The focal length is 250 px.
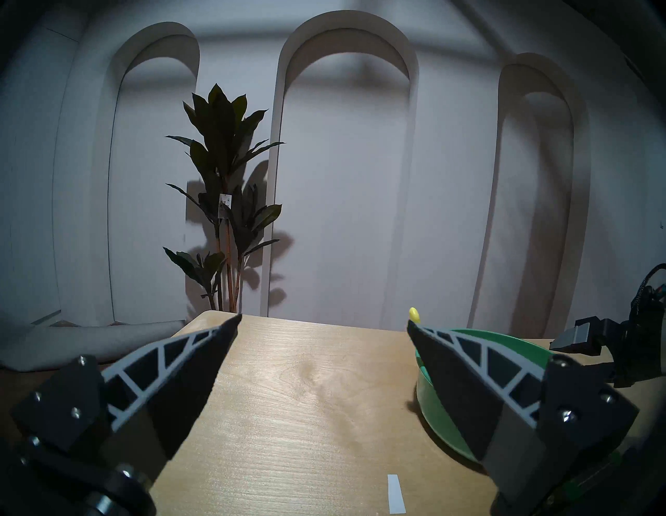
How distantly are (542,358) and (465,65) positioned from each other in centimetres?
165.2

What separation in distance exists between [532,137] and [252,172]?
6.146 ft

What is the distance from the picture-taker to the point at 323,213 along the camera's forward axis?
162.8 cm

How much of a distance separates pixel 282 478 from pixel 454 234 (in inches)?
58.66

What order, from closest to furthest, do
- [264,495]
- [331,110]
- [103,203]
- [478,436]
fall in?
[478,436]
[264,495]
[331,110]
[103,203]

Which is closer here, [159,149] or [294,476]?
[294,476]

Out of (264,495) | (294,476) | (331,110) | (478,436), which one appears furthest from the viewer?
(331,110)

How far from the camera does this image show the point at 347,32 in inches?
56.41

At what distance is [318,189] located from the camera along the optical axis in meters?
1.605

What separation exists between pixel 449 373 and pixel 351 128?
66.11 inches

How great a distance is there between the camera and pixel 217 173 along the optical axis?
1.239 metres

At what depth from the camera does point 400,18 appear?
1.240m

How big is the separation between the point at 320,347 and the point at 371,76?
1673 mm

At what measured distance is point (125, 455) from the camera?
0.045 meters

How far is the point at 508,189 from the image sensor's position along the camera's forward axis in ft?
5.111

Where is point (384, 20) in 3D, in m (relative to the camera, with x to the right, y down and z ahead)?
(0.339, -1.370, 1.252)

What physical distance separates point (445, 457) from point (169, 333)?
1.636 metres

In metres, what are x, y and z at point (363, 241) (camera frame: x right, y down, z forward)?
(0.237, -0.094, 1.637)

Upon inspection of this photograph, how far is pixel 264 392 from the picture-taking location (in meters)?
0.330

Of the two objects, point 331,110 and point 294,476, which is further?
point 331,110

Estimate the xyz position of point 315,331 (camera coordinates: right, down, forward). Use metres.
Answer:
(-0.023, 0.157, 0.520)

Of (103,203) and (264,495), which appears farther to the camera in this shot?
(103,203)

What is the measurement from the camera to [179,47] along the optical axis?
1.466 meters
